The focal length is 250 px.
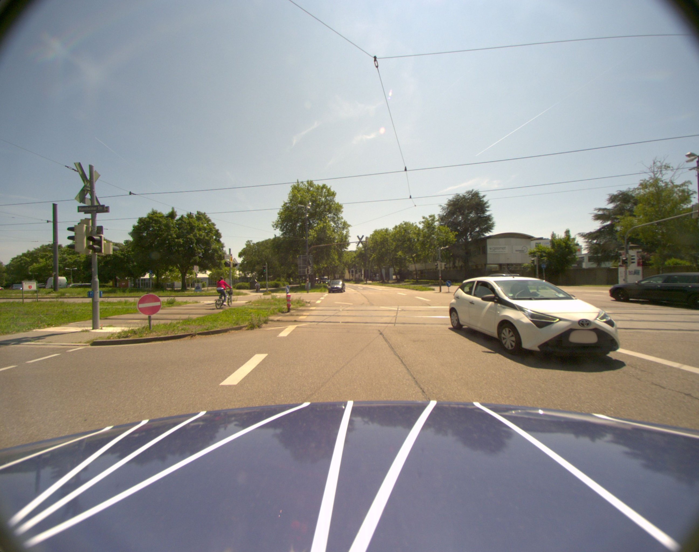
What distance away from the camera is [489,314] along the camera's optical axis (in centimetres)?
539

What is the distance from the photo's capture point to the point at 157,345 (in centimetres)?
613

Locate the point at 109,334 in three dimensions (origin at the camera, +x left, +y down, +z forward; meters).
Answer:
(7.58, 1.75, 7.69)

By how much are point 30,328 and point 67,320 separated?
309 centimetres

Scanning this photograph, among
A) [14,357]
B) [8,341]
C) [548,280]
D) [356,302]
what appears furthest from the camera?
[548,280]

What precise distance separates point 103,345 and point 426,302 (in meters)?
14.3

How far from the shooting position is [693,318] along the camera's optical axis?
339 inches

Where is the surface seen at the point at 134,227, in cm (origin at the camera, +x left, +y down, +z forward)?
(3021, -714, 3423)

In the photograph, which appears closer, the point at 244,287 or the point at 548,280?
the point at 548,280

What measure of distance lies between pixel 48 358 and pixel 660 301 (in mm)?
21196

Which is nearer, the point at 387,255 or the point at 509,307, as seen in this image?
the point at 509,307

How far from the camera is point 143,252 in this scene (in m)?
35.6

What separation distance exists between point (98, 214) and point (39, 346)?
396cm

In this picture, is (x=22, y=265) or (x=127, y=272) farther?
(x=22, y=265)

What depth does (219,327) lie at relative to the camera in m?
8.20

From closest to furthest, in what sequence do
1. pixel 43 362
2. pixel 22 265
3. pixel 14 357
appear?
1. pixel 43 362
2. pixel 14 357
3. pixel 22 265

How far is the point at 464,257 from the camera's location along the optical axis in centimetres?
4623

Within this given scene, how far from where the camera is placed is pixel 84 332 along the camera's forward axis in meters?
8.10

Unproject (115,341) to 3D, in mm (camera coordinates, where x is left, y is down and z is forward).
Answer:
(6075, 1628, 6344)

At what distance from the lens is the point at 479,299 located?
7045 mm

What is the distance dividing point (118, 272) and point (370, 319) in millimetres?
55661

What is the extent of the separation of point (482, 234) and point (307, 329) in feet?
152

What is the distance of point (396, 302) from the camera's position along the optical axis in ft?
53.4
